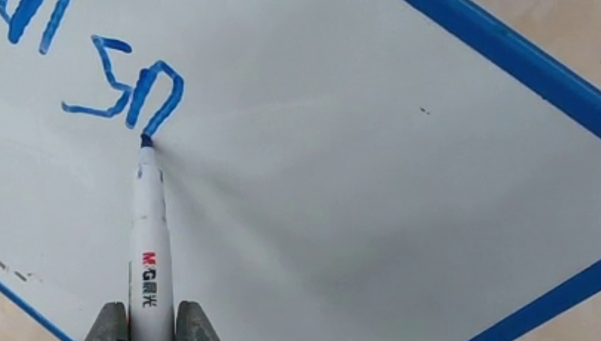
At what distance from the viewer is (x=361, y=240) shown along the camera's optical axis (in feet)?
0.56

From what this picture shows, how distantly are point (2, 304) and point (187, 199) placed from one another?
0.16 m

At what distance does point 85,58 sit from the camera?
17.4 cm

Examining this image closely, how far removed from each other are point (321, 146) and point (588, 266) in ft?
0.21

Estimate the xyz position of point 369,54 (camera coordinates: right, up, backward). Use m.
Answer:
(0.014, 0.024, -0.143)

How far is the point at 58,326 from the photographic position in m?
0.26

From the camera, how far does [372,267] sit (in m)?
0.17

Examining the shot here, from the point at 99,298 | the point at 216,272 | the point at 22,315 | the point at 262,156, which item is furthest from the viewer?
the point at 22,315

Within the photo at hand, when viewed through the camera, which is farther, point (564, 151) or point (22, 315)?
point (22, 315)

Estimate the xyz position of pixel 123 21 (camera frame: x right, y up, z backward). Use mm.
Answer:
(-45, 38, -163)

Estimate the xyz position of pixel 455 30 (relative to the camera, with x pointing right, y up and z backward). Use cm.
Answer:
(2.9, 2.7, -13.4)

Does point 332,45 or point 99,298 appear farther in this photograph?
point 99,298

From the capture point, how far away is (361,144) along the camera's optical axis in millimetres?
156

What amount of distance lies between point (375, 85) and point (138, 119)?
69 mm

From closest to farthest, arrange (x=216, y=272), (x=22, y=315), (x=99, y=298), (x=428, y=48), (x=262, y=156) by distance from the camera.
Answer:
(x=428, y=48), (x=262, y=156), (x=216, y=272), (x=99, y=298), (x=22, y=315)

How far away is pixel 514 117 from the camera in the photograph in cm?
13.9

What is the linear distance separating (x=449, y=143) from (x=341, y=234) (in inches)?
1.58

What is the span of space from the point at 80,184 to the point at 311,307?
85 mm

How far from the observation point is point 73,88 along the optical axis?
182 millimetres

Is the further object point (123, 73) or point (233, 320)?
point (233, 320)

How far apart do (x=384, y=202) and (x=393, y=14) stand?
0.152 ft

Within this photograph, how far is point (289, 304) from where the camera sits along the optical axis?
195mm

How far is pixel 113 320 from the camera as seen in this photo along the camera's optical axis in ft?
0.39
